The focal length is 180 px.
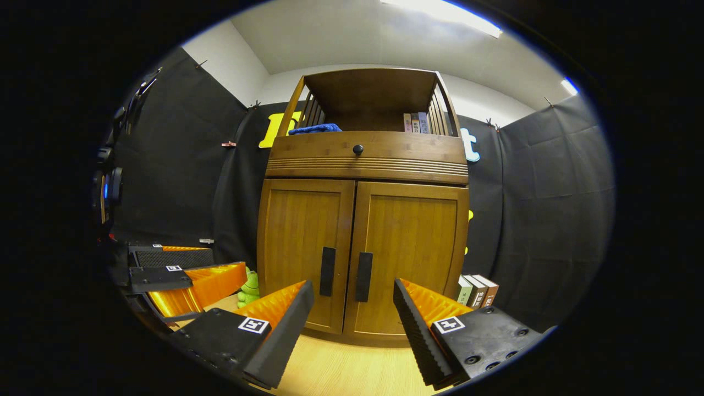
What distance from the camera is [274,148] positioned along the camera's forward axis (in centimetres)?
49.6

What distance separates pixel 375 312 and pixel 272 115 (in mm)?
1378

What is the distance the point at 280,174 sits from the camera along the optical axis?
1.544ft

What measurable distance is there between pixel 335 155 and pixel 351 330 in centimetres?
57.1

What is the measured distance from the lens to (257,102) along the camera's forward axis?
1.112m

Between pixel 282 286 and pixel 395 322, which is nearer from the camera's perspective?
pixel 395 322

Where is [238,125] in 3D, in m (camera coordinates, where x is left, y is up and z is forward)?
(0.865, 0.664, 1.006)

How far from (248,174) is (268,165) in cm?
61.2

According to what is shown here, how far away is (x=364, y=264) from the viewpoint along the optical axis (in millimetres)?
376

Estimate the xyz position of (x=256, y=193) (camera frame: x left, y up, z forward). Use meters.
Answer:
(0.569, 0.060, 0.926)

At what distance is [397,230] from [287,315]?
13.44 inches

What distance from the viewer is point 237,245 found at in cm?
88.4

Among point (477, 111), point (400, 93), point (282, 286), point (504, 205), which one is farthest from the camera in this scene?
point (477, 111)

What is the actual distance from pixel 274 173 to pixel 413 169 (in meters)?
0.386

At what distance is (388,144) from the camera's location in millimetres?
432

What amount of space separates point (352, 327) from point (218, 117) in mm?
1425

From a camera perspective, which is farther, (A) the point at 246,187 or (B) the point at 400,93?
(A) the point at 246,187

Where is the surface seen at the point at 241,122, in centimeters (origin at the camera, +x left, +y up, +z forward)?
(85.4, 69.5, 101.9)

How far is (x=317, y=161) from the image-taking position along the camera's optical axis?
0.459 meters

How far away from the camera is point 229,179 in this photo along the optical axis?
933 millimetres

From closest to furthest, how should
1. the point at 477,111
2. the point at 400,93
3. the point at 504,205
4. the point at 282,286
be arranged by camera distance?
the point at 282,286, the point at 400,93, the point at 504,205, the point at 477,111

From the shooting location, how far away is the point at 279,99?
112.7cm

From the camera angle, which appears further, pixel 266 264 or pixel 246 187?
pixel 246 187
